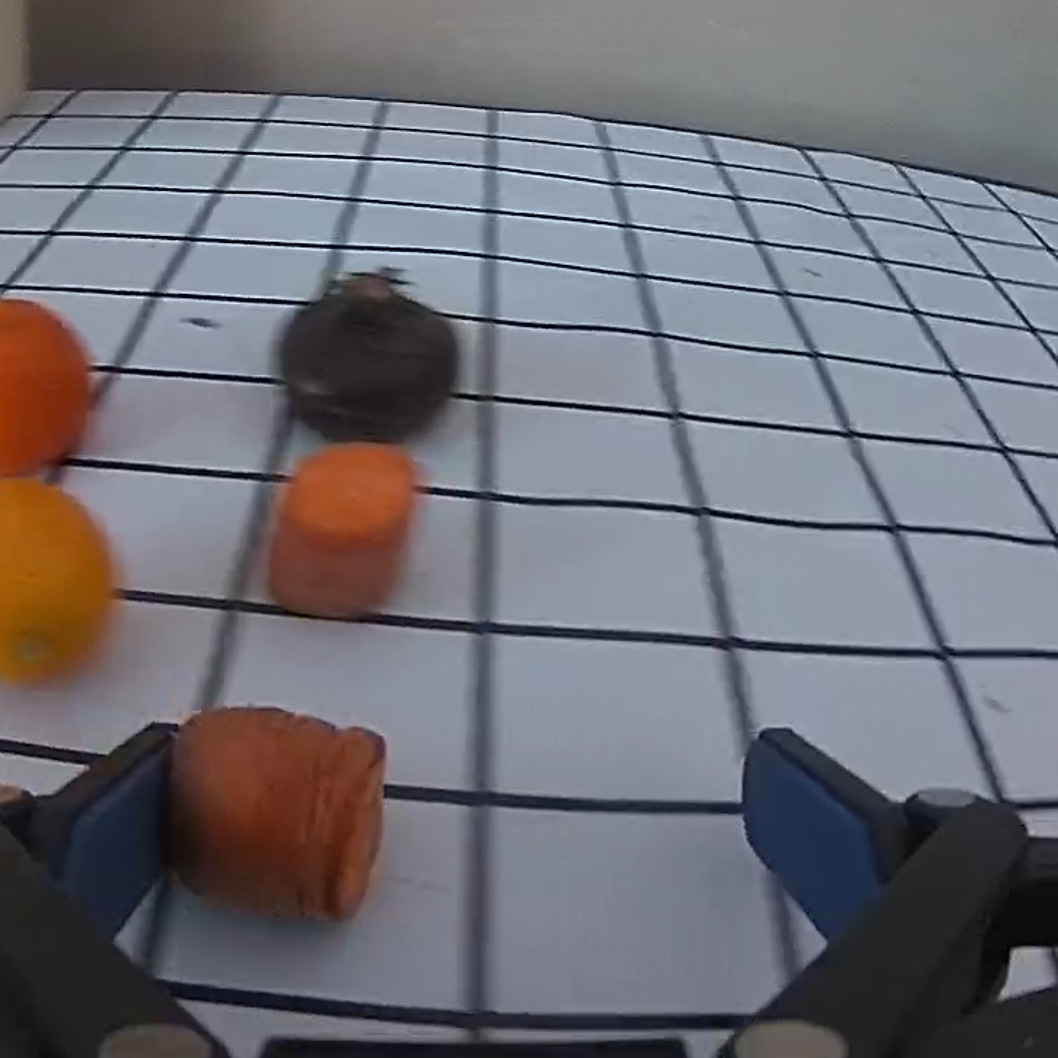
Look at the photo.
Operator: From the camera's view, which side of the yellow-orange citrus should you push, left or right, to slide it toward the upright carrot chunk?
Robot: Left.
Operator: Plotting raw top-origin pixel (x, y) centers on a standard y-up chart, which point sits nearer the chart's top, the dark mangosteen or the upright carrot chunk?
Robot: The upright carrot chunk.
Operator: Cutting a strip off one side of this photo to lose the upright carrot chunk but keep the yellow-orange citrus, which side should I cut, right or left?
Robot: Right.
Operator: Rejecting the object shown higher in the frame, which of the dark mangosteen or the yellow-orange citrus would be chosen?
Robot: The yellow-orange citrus.
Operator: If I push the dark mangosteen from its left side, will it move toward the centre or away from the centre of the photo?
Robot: Toward the centre.
